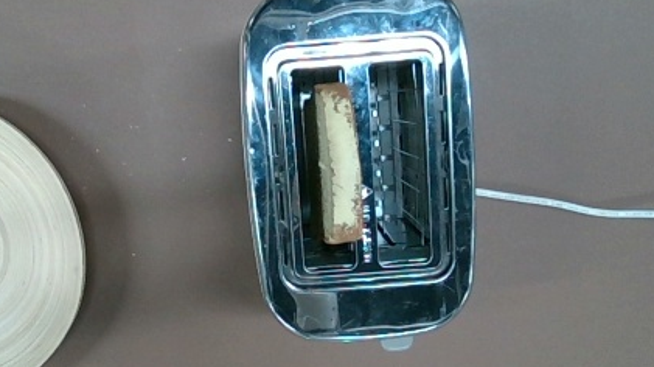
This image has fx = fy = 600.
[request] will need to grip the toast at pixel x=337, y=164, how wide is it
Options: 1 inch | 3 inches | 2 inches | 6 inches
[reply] 1 inch
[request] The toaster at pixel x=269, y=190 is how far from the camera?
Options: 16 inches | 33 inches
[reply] 16 inches
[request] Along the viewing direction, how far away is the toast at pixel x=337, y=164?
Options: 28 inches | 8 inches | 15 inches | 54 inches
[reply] 15 inches
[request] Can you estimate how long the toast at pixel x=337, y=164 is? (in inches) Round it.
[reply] 4 inches
